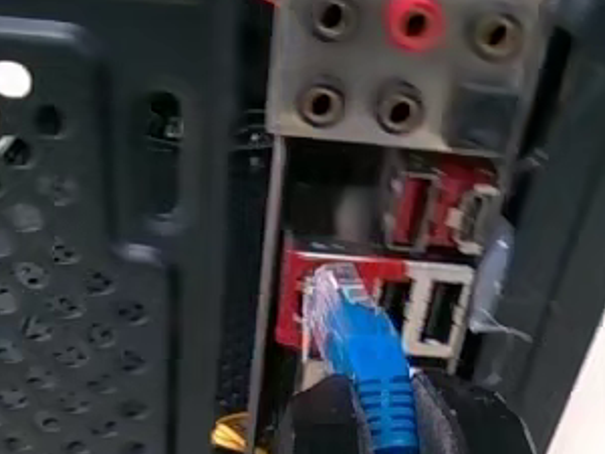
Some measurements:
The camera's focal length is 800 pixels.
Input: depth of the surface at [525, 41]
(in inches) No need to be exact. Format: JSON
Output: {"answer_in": 5}
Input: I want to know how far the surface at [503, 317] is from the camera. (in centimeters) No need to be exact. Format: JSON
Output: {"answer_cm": 14}
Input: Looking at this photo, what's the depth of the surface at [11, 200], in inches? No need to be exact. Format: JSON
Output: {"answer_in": 5}
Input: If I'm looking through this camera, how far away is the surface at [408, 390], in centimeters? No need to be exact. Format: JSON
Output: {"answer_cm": 9}
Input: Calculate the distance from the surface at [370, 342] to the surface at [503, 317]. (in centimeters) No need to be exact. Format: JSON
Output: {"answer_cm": 5}
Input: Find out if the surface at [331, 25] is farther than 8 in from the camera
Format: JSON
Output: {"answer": false}
